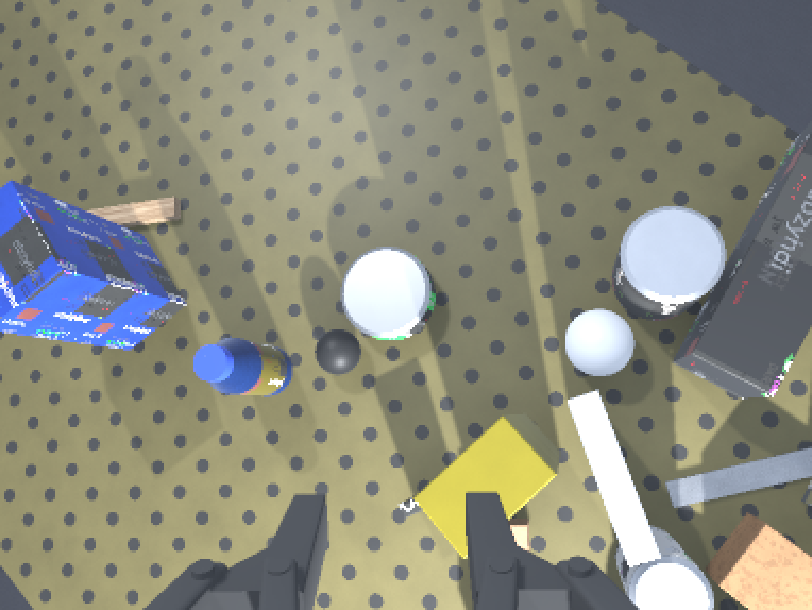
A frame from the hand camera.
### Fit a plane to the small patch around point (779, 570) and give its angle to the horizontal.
0 deg.

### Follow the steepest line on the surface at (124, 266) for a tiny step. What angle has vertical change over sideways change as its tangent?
90 deg.

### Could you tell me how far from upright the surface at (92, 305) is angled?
0 deg.

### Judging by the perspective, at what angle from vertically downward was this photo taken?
15 deg.

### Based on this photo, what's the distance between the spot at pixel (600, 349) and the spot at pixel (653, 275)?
3 inches.

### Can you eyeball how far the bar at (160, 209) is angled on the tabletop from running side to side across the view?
4 deg.

